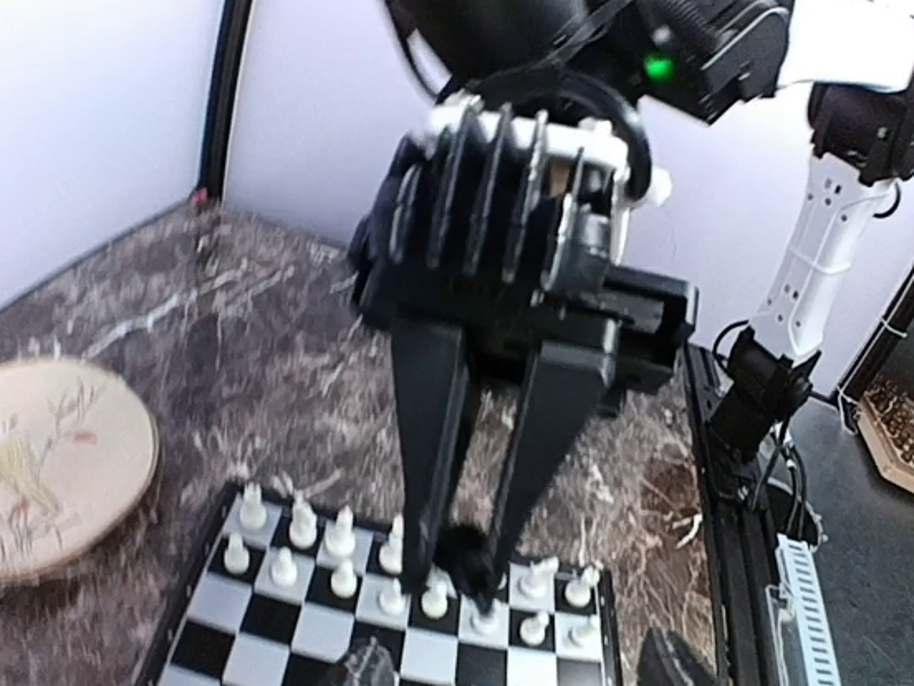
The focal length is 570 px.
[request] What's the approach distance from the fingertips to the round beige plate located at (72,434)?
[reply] Approximately 0.217 m
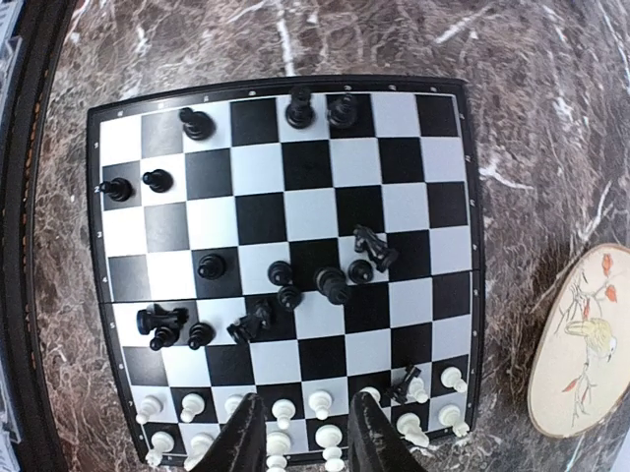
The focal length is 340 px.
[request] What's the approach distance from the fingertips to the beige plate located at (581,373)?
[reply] Approximately 0.097 m
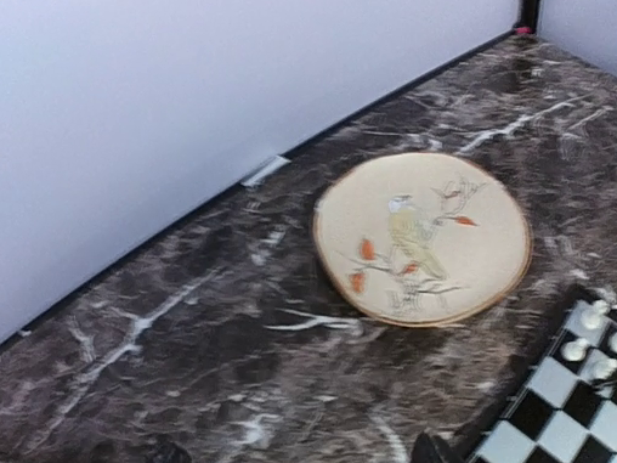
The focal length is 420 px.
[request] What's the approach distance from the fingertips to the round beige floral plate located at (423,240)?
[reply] Approximately 0.282 m
